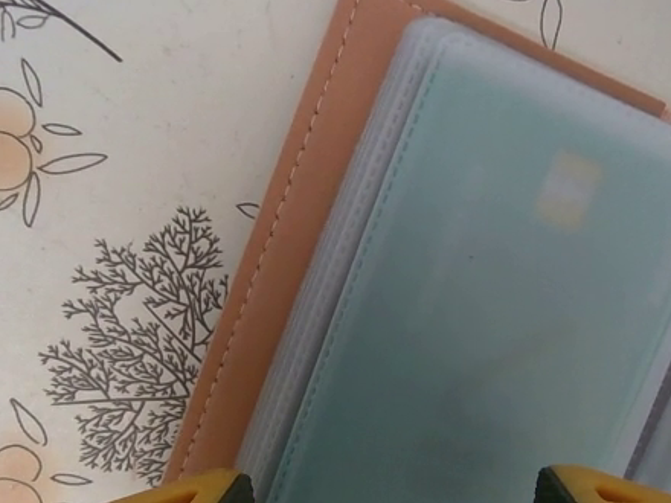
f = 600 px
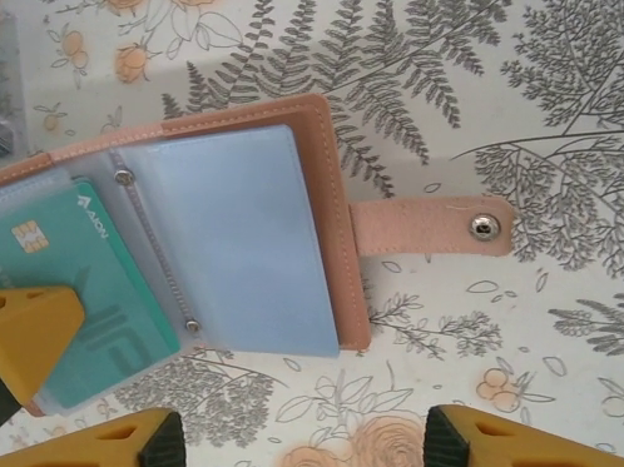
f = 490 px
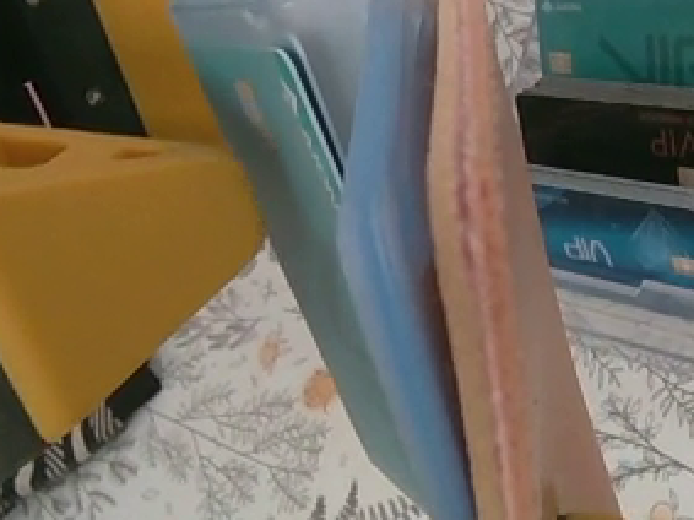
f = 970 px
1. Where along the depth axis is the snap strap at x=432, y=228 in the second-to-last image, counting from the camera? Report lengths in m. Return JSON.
{"answer_m": 0.175}
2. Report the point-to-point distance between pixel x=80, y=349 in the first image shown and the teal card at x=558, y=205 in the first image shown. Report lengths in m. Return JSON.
{"answer_m": 0.085}
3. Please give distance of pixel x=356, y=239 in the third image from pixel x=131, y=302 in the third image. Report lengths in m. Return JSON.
{"answer_m": 0.074}
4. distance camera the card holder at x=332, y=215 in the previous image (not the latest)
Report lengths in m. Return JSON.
{"answer_m": 0.174}
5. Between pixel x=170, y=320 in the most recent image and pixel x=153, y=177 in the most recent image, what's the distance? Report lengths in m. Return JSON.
{"answer_m": 0.019}
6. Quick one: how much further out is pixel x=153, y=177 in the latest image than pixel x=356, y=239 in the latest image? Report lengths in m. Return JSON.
{"answer_m": 0.067}
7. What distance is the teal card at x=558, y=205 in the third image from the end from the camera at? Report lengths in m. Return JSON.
{"answer_m": 0.095}
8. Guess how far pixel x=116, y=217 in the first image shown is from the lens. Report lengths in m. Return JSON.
{"answer_m": 0.104}
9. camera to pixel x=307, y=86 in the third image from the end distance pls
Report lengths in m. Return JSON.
{"answer_m": 0.101}
